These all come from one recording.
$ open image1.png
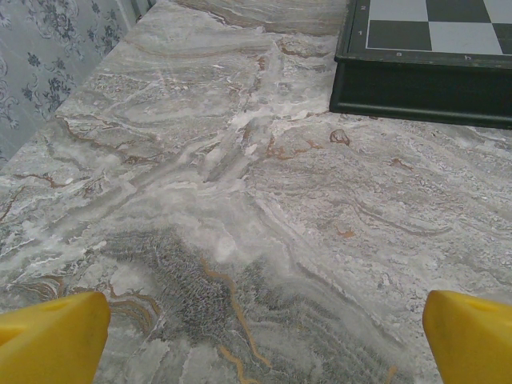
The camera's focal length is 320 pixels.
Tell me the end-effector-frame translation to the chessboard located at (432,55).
right: 4.1 in, up: 2.6 in, forward: 5.7 in

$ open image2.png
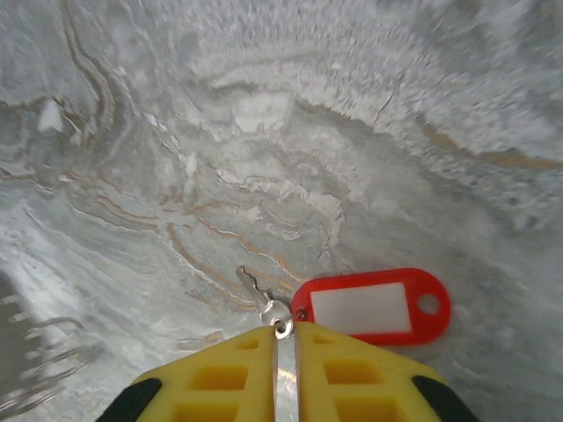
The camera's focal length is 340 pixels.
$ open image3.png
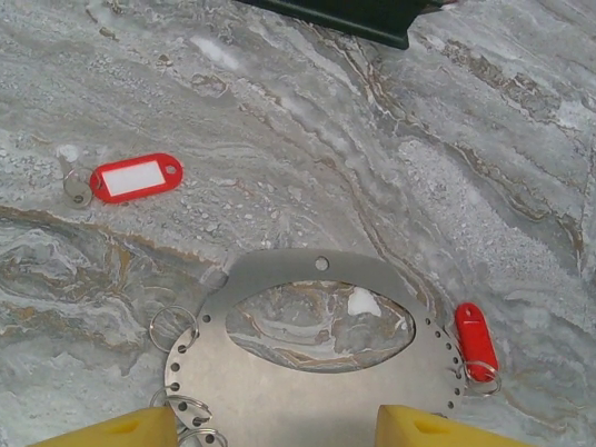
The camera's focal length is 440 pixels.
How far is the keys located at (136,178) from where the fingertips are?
6.8 in

